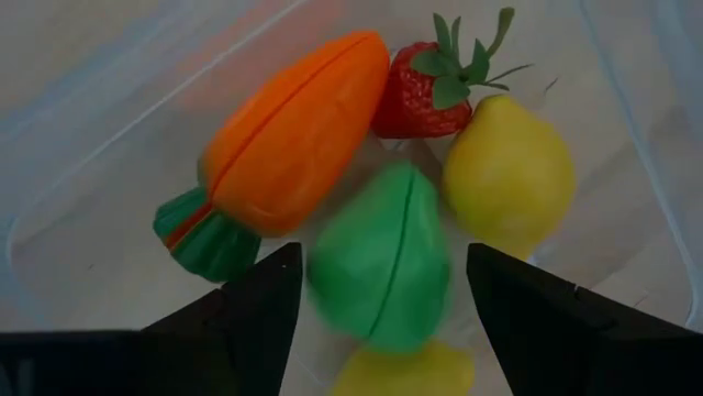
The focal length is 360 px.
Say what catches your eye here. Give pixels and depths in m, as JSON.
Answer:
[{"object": "orange carrot", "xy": [291, 136], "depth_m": 0.099}, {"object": "green round fruit", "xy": [379, 270], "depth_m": 0.100}, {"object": "red strawberry", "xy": [423, 92], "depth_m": 0.109}]

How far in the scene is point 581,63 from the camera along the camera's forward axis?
152mm

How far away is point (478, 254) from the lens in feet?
0.325

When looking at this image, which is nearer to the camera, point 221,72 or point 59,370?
point 59,370

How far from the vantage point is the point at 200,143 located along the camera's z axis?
132 millimetres

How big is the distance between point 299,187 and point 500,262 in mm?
58

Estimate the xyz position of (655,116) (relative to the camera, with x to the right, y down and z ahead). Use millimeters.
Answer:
(140, -40, 164)

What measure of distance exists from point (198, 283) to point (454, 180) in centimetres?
10.7

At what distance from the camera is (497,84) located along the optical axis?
14.6 centimetres

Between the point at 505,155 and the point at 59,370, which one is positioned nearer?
the point at 59,370

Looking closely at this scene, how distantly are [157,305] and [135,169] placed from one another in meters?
0.055

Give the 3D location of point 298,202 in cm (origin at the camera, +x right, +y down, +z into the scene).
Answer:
(-1.6, 0.0, 10.5)

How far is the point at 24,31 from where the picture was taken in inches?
4.55

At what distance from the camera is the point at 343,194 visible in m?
0.142

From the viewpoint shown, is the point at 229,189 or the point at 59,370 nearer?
the point at 59,370

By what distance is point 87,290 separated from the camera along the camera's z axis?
0.447 ft

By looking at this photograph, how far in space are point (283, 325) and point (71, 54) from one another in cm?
11.6

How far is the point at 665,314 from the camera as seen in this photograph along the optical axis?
191 mm
